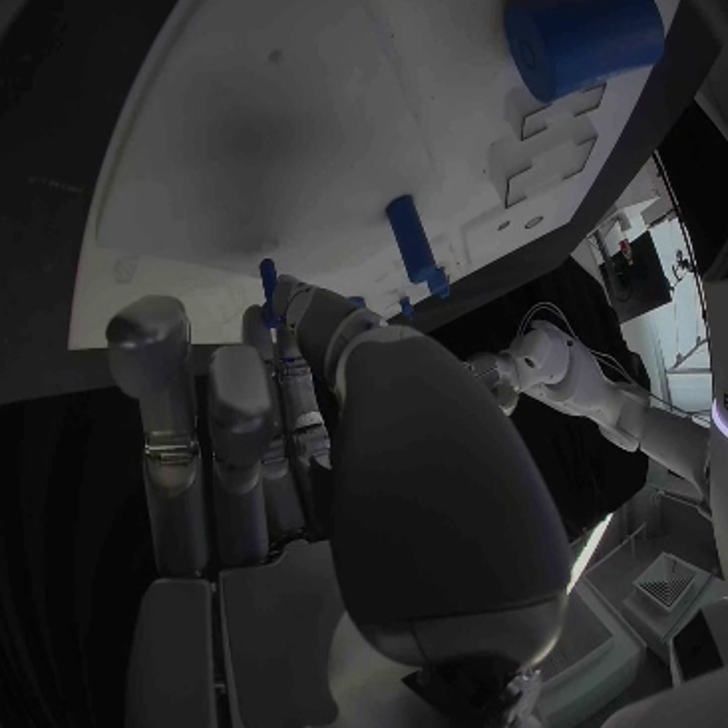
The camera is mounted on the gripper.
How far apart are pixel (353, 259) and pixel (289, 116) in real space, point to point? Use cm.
11
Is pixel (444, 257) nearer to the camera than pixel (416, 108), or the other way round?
pixel (416, 108)
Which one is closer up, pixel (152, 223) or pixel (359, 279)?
pixel (152, 223)
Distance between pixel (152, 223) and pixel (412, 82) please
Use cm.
10
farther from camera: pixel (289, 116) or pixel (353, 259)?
pixel (353, 259)
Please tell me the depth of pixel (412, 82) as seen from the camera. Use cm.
8
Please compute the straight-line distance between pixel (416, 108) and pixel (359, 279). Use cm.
15
